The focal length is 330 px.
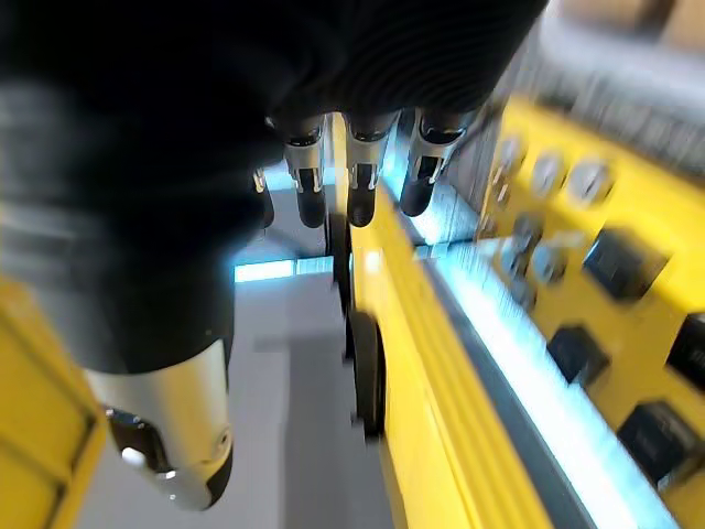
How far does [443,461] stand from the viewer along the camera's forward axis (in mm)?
322

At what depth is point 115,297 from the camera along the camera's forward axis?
54 millimetres

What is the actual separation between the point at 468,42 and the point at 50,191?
65mm

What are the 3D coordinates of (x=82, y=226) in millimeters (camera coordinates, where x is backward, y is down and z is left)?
(-47, -7, 37)

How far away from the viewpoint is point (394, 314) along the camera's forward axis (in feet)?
1.57

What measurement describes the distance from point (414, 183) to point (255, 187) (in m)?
0.10

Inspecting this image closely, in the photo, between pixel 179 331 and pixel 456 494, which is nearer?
pixel 179 331

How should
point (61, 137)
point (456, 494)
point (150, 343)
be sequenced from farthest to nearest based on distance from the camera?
point (456, 494) > point (150, 343) > point (61, 137)

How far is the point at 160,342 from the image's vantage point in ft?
0.20

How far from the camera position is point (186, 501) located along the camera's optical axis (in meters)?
0.11

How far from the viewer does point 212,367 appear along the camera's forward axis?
0.07 m

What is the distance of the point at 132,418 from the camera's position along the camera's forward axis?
0.247ft

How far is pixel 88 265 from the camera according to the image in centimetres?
5.0

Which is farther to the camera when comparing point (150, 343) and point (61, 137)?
point (150, 343)

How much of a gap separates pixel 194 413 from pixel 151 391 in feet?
0.05

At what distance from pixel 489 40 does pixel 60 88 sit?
0.06 metres

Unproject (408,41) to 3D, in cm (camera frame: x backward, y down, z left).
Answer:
(-5.1, -3.7, -1.0)

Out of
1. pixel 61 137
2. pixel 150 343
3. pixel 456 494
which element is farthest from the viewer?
pixel 456 494

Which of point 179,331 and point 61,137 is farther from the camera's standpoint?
point 179,331

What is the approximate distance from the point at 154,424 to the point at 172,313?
0.04m

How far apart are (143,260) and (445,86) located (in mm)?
60

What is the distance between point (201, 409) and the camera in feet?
0.26

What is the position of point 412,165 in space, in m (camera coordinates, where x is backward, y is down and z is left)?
(-0.135, -0.045, -0.028)
